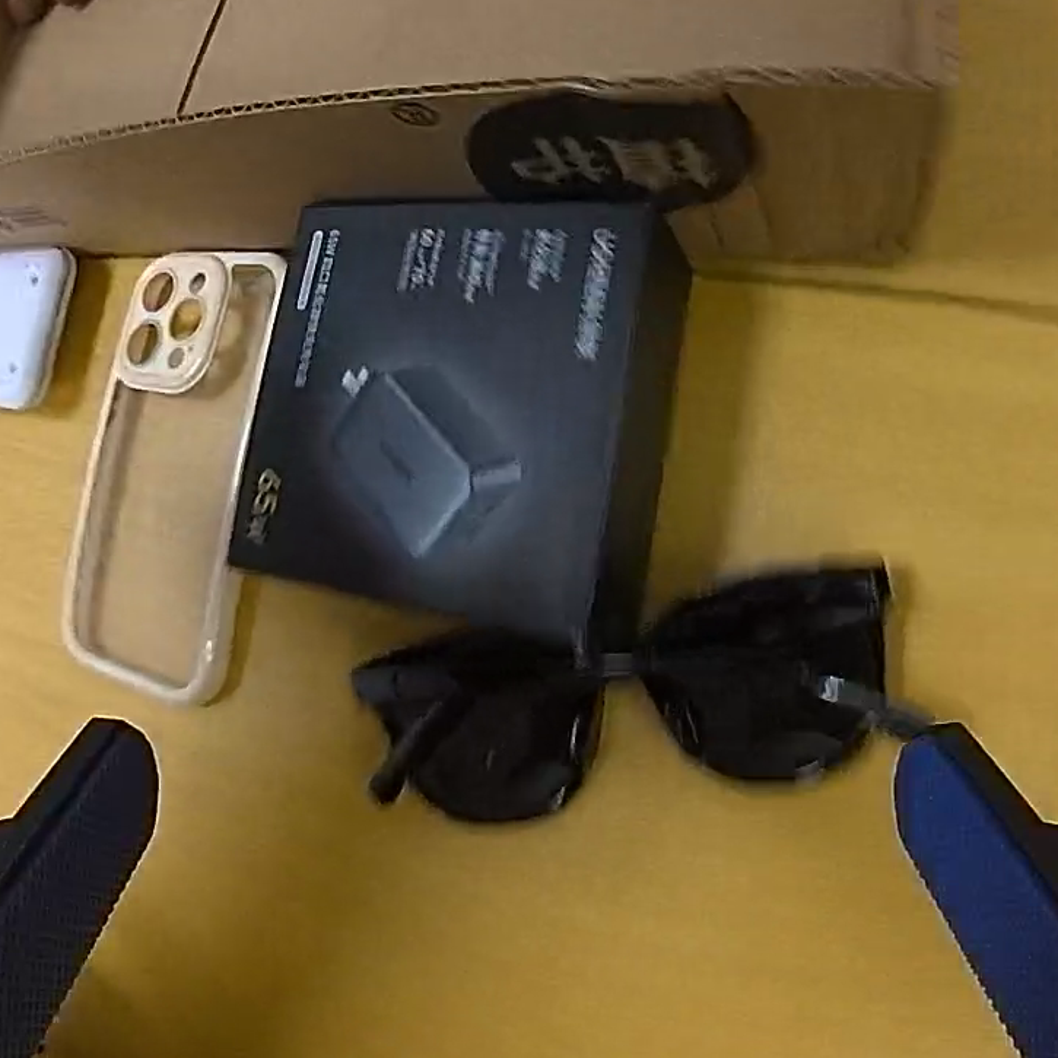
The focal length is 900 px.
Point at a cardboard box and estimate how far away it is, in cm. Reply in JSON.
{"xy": [469, 377], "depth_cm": 20.6}
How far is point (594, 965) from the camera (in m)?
0.213
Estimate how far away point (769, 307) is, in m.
0.226
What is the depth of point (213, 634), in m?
0.267
